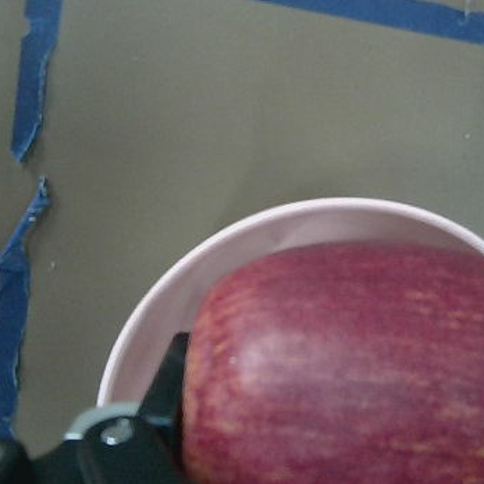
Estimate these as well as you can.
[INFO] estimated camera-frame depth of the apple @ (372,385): 11.1 centimeters
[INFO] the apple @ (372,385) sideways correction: right 0.1 centimeters
